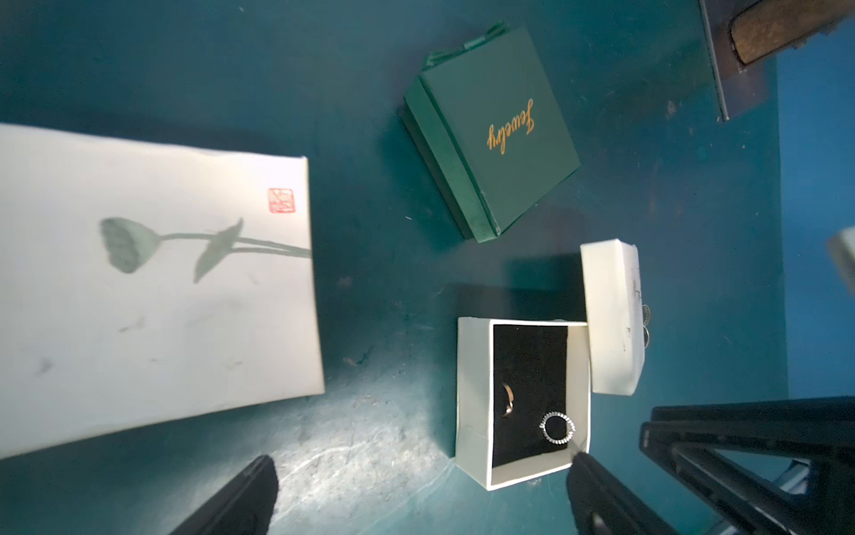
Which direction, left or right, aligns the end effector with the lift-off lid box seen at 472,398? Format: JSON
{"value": "right"}
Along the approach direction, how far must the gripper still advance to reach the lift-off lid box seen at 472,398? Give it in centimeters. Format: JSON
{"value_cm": 6.2}
